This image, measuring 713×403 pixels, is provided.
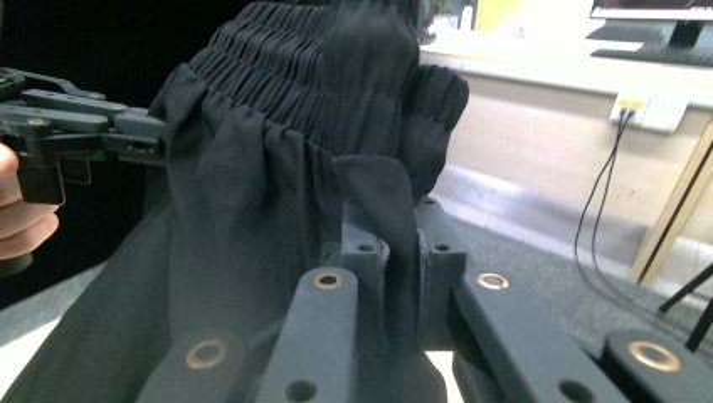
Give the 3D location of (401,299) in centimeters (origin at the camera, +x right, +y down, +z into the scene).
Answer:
(1.1, 2.4, 9.1)

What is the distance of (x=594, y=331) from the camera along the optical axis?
1.17 metres

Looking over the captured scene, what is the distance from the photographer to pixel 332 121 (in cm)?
11.5

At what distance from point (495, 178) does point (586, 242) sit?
42.1 cm

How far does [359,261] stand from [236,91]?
12.7 cm

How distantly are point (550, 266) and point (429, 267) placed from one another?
1563mm

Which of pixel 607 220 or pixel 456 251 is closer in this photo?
pixel 456 251

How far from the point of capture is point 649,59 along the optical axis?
4.146ft

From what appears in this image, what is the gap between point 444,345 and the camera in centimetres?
8.5

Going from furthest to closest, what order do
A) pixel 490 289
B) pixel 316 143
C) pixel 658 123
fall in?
1. pixel 658 123
2. pixel 316 143
3. pixel 490 289

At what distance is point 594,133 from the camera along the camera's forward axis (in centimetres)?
123.1

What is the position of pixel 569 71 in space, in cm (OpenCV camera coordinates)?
(71.1, -43.3, 121.0)

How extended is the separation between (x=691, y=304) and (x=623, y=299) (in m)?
0.18

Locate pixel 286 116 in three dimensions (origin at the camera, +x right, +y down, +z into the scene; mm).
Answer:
(-30, -36, 157)

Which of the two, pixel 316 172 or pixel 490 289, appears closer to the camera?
pixel 490 289

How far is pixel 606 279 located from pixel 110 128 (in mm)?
1616

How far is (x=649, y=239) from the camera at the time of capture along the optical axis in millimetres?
1260

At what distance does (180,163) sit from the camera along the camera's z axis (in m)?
0.19

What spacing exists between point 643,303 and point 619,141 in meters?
0.57

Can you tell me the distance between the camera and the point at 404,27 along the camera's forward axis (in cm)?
10.2

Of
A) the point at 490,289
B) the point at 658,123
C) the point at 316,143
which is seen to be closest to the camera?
the point at 490,289

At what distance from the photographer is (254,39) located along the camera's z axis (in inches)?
6.91

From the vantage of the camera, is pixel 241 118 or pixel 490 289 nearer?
pixel 490 289
